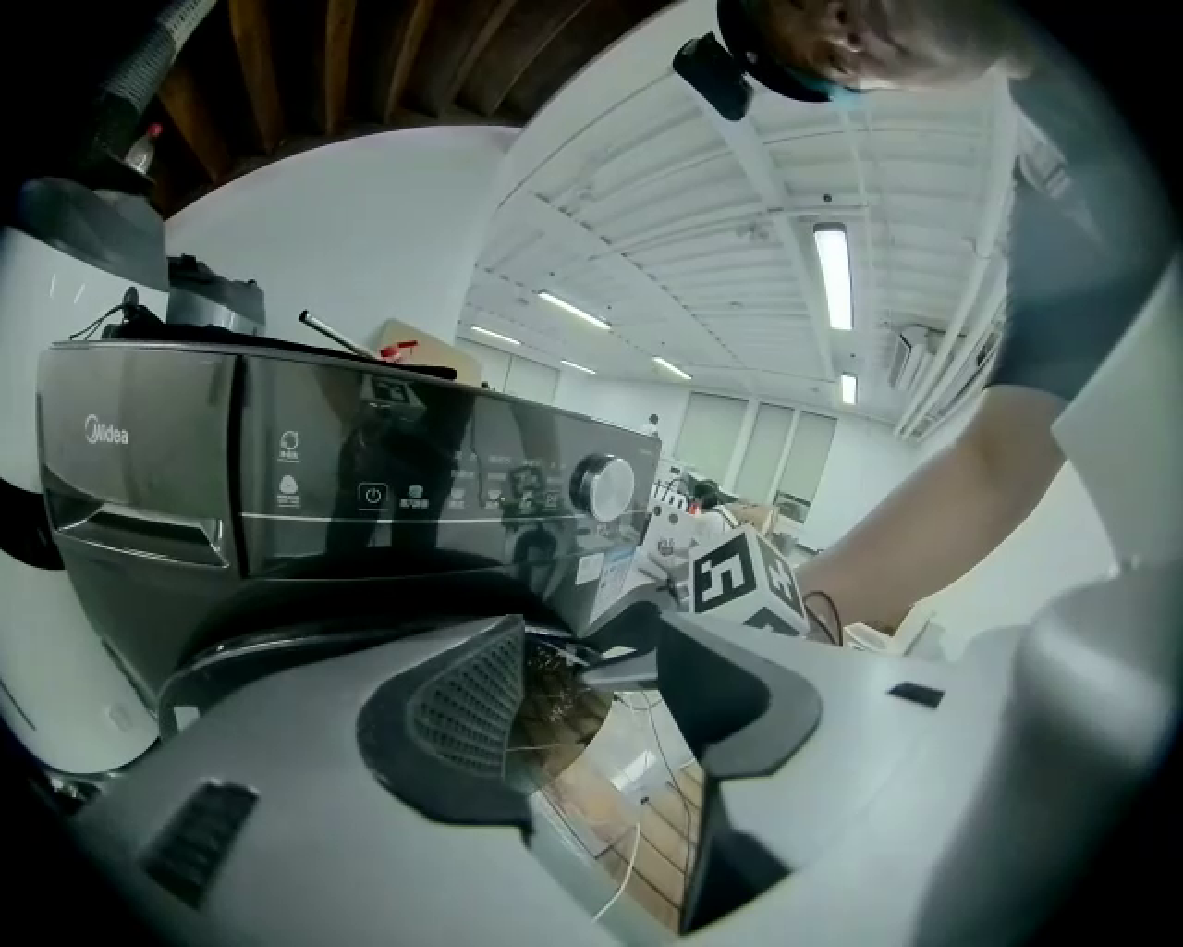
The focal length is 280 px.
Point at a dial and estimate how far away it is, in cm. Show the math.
Pixel: (601, 489)
Edge pixels: (595, 518), (610, 457)
Apparent size = sqrt((610 - 595)^2 + (518 - 457)^2) = 63 px
Real size: about 5.9 cm
Depth = focal length * real size / apparent size = 280 * 5.9 / 63 = 26.2 cm
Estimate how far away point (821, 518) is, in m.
3.984
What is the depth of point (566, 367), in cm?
571.2
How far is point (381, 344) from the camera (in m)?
1.053
